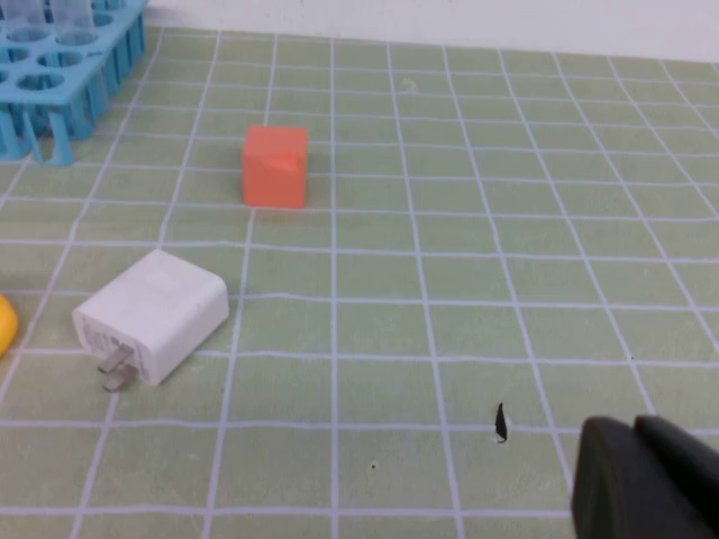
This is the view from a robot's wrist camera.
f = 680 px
1. Say the depth of point 162,439. Use a full sentence.
The depth of point 162,439 is 29.4 centimetres.
2. Say the depth of point 45,156. Use a full sentence.
The depth of point 45,156 is 45.2 centimetres.
3. Say the depth of point 703,179. Use a full sentence.
The depth of point 703,179 is 49.5 centimetres.
4. Say the depth of point 239,399. Use a full sentence.
The depth of point 239,399 is 31.4 centimetres.
5. Say the depth of point 471,371. Use a full sentence.
The depth of point 471,371 is 33.8 centimetres.
